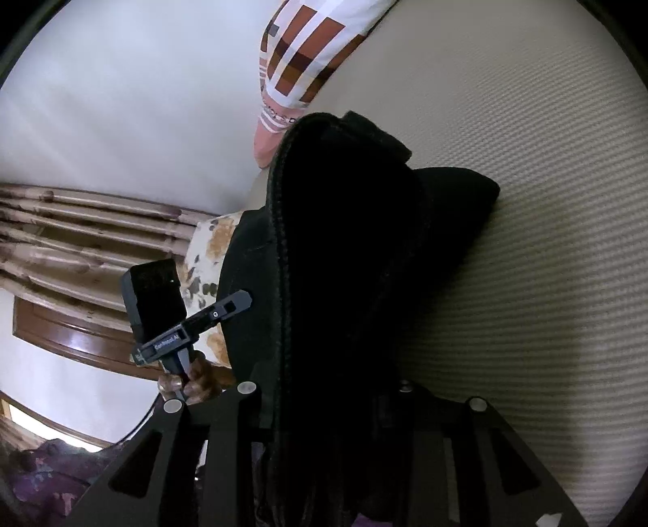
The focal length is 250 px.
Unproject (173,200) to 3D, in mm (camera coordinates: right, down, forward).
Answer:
(-820, -409, 1144)

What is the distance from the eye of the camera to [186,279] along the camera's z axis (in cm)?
94.7

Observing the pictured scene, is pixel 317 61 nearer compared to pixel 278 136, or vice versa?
pixel 317 61

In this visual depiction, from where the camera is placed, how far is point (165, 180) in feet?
3.130

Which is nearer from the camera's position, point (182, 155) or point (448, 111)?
point (448, 111)

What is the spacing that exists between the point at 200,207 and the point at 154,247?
0.345 meters

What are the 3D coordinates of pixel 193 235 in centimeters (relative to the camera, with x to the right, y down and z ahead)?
(-61.5, -18.7, 106.0)

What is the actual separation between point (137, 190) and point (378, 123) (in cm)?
136.6

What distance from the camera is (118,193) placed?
3.298 feet

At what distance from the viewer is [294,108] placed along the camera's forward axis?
0.380 m

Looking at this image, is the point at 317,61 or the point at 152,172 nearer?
the point at 317,61

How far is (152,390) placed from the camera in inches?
41.89

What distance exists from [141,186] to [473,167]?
1.405m

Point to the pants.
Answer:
[348, 259]

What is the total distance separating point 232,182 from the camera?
1.012m

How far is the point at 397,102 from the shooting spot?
0.542 ft

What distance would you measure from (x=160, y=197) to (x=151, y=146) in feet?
1.438

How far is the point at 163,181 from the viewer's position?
0.961 meters
